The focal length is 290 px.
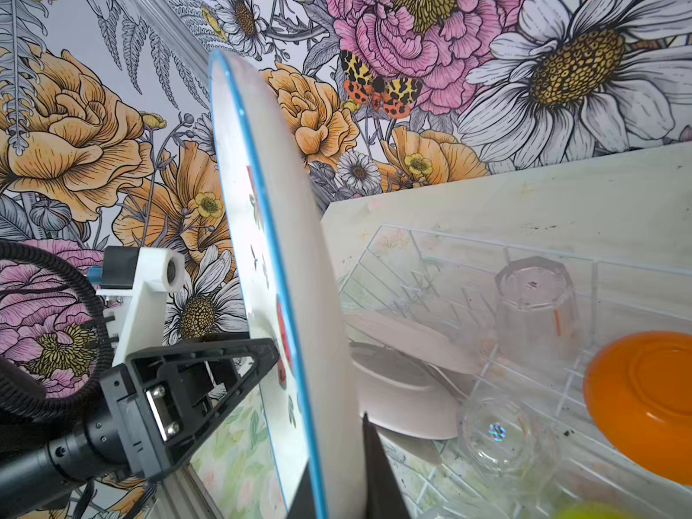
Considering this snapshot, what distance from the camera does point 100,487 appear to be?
55.4 centimetres

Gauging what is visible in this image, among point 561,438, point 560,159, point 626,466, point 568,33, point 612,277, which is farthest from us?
point 560,159

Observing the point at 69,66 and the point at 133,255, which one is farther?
the point at 69,66

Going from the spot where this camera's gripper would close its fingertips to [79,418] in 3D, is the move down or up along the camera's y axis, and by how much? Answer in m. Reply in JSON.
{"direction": "down", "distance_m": 0.043}

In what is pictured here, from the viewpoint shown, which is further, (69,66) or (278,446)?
(69,66)

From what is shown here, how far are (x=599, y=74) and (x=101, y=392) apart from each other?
624 mm

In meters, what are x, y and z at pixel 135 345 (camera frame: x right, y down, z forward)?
(-0.147, 0.057, 0.200)

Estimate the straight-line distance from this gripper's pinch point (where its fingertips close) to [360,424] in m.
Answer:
0.037

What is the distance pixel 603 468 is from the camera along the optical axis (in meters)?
0.265

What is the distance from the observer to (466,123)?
0.529 meters

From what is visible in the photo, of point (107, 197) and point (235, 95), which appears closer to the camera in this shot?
point (235, 95)

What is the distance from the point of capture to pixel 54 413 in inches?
7.31

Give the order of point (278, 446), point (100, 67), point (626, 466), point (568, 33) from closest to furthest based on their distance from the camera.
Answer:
point (278, 446), point (626, 466), point (568, 33), point (100, 67)

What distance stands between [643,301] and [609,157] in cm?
23.1

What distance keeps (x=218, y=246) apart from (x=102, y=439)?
0.573 metres

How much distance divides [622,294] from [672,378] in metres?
0.140

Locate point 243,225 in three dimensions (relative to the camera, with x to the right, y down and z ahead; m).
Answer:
(-0.066, -0.020, 0.188)

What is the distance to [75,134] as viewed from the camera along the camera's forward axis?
1.758 feet

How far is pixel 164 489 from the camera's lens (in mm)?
609

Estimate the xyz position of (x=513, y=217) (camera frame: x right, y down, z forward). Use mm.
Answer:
(274, -63, 479)

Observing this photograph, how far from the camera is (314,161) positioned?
0.811m

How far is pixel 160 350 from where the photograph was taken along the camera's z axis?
0.548 feet

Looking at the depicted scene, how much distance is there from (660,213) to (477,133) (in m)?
0.277

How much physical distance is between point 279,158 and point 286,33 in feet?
2.021

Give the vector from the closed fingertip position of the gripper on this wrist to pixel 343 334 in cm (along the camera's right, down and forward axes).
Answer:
(0.0, -4.0, -2.9)

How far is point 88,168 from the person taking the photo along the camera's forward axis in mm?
547

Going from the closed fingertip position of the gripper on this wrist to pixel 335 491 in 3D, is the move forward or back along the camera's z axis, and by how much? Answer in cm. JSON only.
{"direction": "back", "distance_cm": 3.5}
